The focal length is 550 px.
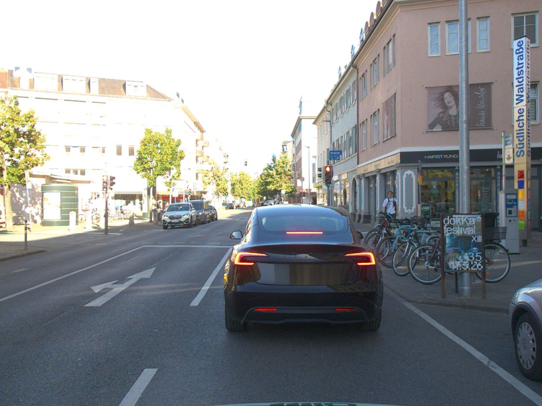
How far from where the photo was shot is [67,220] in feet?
121

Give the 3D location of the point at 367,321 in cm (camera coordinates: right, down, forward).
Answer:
(109, 128, 616)

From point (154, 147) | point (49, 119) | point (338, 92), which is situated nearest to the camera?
point (154, 147)

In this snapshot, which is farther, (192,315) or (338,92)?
(338,92)

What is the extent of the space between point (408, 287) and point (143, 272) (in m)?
5.70

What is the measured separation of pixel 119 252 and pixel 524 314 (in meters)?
14.1

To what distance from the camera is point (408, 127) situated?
2715 centimetres

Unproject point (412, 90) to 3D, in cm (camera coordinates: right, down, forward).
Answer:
(706, -534, 2708)

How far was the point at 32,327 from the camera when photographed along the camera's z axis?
22.1 feet

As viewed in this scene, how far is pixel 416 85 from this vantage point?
27.0 meters

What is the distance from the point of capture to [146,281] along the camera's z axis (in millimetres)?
10558

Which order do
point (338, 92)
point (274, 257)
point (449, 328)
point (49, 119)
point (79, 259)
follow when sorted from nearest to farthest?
point (274, 257) → point (449, 328) → point (79, 259) → point (338, 92) → point (49, 119)

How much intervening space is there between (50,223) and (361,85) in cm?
2301

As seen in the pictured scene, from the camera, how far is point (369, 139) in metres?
35.5

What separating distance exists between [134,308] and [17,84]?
80620 mm

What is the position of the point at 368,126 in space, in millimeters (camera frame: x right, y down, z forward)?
(6409, -4805, 35786)

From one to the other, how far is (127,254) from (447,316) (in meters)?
11.2

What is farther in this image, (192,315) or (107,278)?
(107,278)

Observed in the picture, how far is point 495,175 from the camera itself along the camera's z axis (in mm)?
26065

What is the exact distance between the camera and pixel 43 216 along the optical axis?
121 ft

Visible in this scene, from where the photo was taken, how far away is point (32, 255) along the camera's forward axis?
17.5m

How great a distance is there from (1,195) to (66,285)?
27.6m

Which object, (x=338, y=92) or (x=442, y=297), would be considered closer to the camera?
(x=442, y=297)
